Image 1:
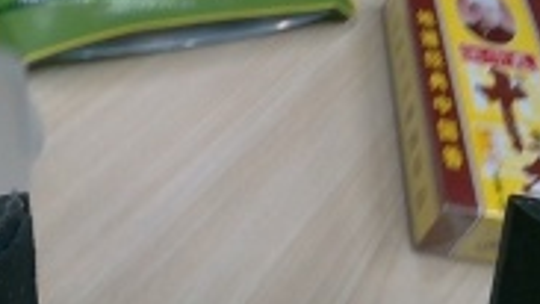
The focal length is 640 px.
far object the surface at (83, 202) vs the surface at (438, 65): surface at (438, 65)
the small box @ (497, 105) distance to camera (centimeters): 21.4
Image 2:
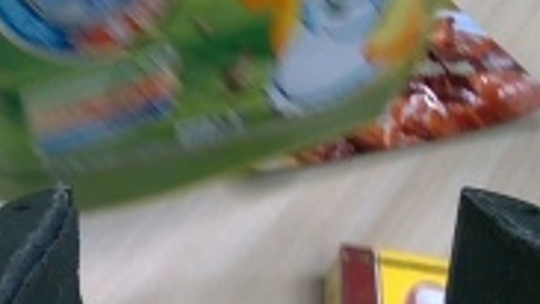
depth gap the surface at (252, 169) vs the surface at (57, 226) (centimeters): 16.6
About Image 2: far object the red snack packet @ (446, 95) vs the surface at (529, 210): red snack packet @ (446, 95)
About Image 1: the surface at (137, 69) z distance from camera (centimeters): 22.6
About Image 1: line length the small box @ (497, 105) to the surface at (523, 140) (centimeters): 1.5
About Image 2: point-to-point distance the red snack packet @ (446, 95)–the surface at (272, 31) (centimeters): 15.3
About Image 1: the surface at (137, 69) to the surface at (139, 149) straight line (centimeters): 3.6
